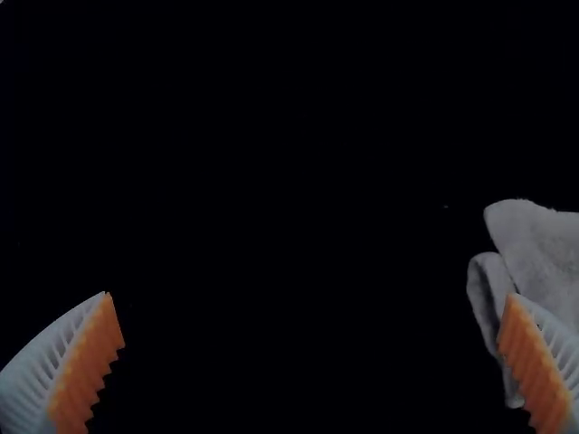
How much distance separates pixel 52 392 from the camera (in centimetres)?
8.2

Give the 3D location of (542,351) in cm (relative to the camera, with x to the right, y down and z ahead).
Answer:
(5.0, 2.8, 9.7)

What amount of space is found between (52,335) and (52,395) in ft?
0.059

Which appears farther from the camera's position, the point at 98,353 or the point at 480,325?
the point at 480,325

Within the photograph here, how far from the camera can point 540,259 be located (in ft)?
0.640

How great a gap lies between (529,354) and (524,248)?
4.26 inches

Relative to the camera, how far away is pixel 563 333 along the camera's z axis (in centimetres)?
10.0

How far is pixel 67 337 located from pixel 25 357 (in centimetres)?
1.4

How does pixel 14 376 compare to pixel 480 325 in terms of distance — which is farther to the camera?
pixel 480 325

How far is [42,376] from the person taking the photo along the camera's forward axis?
3.30 inches

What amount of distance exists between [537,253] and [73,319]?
18.1 cm

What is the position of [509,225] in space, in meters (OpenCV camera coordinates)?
(0.088, 0.000, 0.210)

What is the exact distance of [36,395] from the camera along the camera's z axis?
0.079 meters

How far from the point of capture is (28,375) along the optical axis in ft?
0.270

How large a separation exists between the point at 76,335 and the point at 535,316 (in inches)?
4.21

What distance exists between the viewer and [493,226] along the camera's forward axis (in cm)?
21.4

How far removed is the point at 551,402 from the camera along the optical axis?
0.088m

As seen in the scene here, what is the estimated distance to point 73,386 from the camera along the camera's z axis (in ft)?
0.290

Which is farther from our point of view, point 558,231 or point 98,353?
point 558,231

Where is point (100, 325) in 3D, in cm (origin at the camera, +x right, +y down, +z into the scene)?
(-5.0, 2.3, 10.5)
